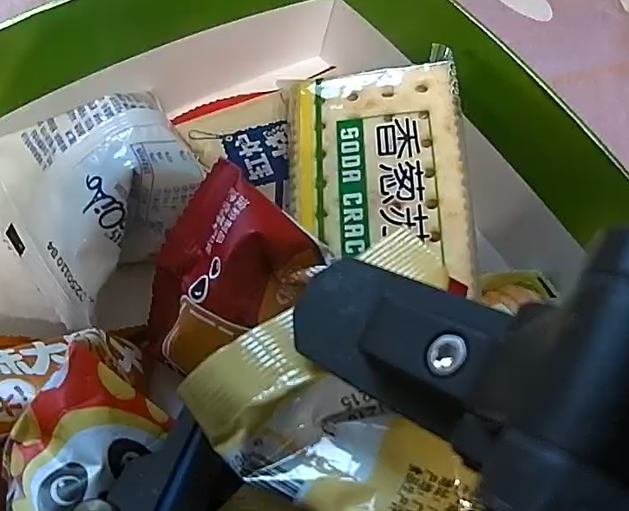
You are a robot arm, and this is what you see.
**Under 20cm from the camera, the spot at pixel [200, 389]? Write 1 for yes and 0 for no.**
1

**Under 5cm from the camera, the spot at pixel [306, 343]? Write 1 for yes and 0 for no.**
0

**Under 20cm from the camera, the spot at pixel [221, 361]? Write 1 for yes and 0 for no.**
1

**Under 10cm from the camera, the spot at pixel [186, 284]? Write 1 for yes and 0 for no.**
0

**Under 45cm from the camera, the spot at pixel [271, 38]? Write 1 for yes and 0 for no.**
1

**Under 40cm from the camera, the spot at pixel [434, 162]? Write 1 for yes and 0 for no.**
1

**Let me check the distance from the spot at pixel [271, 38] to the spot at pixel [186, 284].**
11.5cm

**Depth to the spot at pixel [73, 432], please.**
9.1cm

